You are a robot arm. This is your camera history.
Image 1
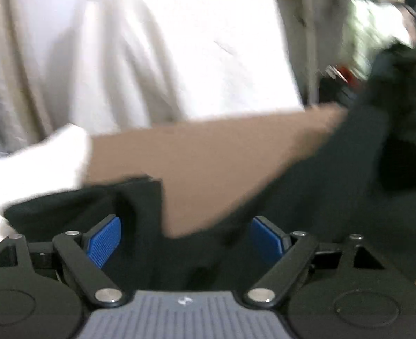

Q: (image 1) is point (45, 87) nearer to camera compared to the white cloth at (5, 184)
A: no
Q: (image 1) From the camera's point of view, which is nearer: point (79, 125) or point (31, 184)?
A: point (31, 184)
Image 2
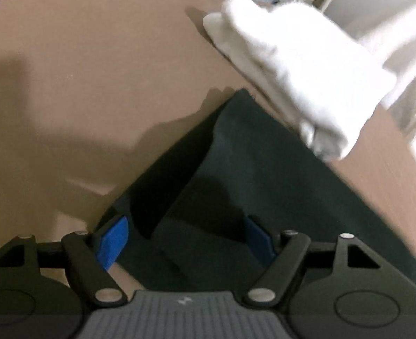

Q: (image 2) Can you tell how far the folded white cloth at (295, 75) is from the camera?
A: roughly 294 mm
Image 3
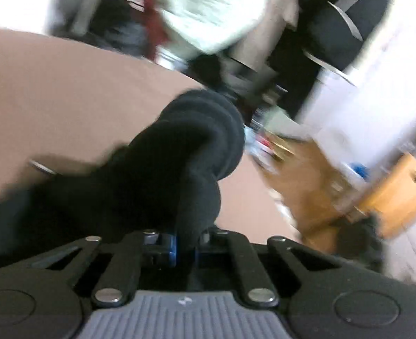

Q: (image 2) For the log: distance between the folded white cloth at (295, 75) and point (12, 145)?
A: roughly 306 mm
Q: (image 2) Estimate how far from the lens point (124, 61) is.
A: roughly 245 mm
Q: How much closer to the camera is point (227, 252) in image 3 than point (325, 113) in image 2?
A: 195 mm
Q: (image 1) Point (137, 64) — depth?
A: roughly 761 mm
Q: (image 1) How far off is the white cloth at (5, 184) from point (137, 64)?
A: roughly 562 mm
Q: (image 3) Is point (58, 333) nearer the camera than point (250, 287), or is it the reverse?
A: point (58, 333)
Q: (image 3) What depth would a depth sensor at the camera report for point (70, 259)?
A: roughly 81 mm
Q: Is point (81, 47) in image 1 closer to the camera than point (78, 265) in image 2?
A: no
